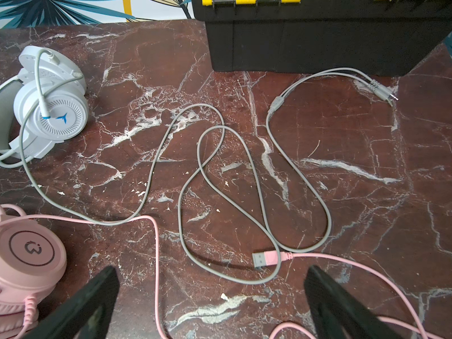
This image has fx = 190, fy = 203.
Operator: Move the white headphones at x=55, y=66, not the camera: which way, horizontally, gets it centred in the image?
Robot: Right
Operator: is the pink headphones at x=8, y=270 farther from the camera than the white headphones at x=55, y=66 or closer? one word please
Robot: Closer
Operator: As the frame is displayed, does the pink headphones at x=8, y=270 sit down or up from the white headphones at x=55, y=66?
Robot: Down
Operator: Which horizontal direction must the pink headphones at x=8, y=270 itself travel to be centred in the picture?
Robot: Right
